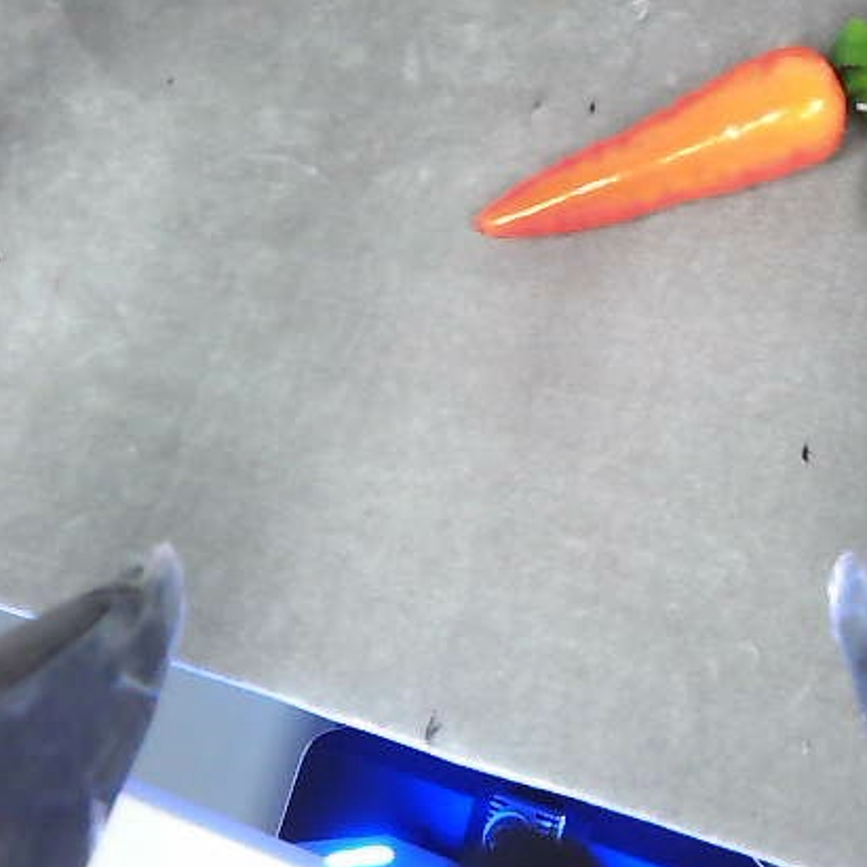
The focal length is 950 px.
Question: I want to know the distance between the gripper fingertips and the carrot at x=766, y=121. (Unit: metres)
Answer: 0.241

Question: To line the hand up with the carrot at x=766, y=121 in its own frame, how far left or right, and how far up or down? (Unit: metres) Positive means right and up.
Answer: (0.086, 0.043)

